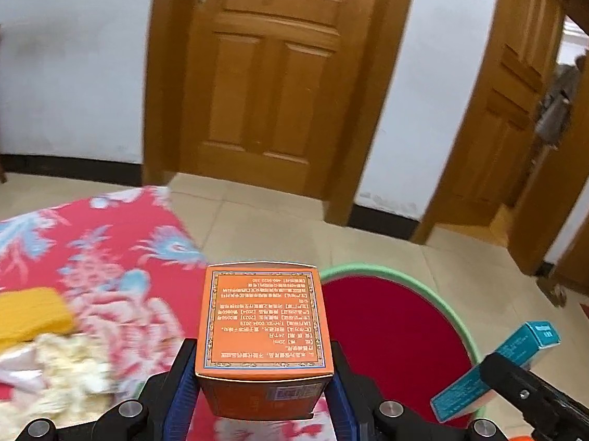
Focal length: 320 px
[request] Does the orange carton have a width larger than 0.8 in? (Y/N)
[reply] Y
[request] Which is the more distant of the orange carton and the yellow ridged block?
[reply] the yellow ridged block
